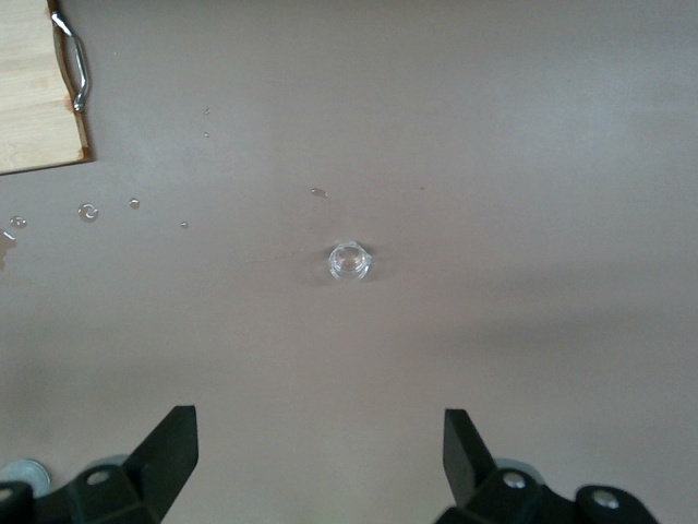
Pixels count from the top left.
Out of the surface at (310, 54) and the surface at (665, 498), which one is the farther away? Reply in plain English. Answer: Between the surface at (310, 54) and the surface at (665, 498), the greater distance from the camera belongs to the surface at (665, 498).
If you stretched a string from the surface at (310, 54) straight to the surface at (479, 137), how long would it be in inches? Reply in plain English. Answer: The direct distance between the surface at (310, 54) and the surface at (479, 137) works out to 9.4 inches.
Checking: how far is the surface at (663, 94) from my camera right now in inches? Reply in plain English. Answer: The range from the camera to the surface at (663, 94) is 21.0 inches.
